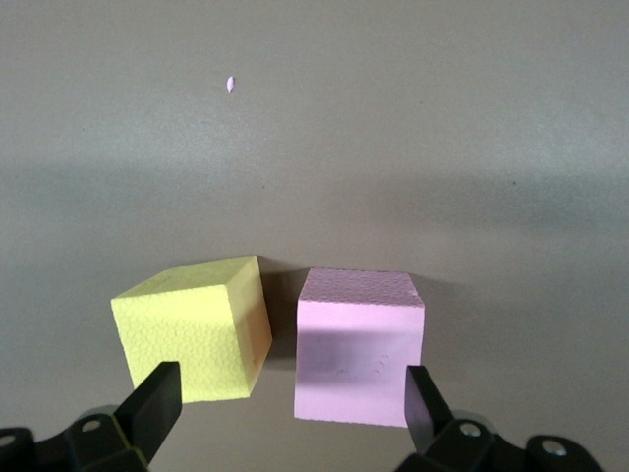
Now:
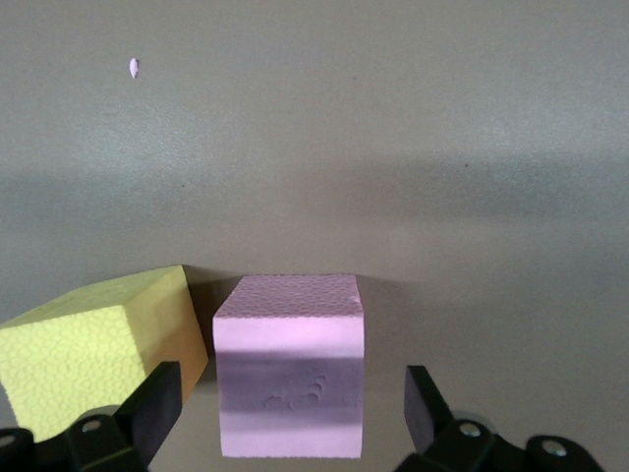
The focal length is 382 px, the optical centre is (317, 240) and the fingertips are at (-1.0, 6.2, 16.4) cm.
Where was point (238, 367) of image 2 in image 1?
[315, 343]
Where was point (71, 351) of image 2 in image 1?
[179, 320]
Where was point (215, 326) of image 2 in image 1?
[299, 308]
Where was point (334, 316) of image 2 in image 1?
[400, 305]
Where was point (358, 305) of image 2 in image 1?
[417, 298]
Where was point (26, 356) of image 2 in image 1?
[142, 321]
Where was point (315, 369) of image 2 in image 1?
[381, 349]
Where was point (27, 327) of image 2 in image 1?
[146, 298]
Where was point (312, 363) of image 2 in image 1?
[378, 344]
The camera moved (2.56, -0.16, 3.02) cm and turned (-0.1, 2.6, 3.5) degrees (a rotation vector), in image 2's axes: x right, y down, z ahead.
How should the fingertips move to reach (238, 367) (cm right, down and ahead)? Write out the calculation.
In image 1: (315, 343)
Lens distortion: small
Without the rotation = (315, 343) rotated by (0.1, -2.6, -3.5) degrees = (304, 343)
Disparity in x = 304 - 238 = 66 px
Pixels from centre = 304 - 317 = -13 px
Depth = (focal length * move right - pixels from centre * move ahead) / disparity = (382 * 2.56 - (-13) * 3.02) / 66 = (977.92 - (-39.26)) / 66 = 1017.18 / 66 = 15.4 cm
Right of the camera = (x - centre x) * depth / focal length = (238 - 317) * 15.4 / 382 = -3.2 cm
Down from the camera = (y - centre y) * depth / focal length = (367 - 240) * 15.4 / 382 = 5.1 cm
Offset = (right, down, depth) - fingertips = (-3.2, 5.1, 15.4) - (-1.0, 6.2, 16.4) = (-2.2, -1.1, -1.0) cm
Is that point where the fingertips would close? maybe
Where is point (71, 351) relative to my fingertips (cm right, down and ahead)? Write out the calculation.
In image 1: (179, 320)
Lens distortion: small
Without the rotation = (179, 320) rotated by (0.1, -2.6, -3.5) degrees = (164, 330)
Disparity in x = 164 - 71 = 93 px
Pixels from centre = 164 - 317 = -153 px
Depth = (focal length * move right - pixels from centre * move ahead) / disparity = (382 * 2.56 - (-153) * 3.02) / 93 = (977.92 - (-462.06)) / 93 = 1439.98 / 93 = 15.5 cm
Right of the camera ~ -10.1 cm
Down from the camera ~ 4.6 cm
Offset = (right, down, depth) - fingertips = (-10.1, 4.6, 15.5) - (-1.0, 6.2, 16.4) = (-9.1, -1.6, -0.9) cm
Is that point where the fingertips would close? no
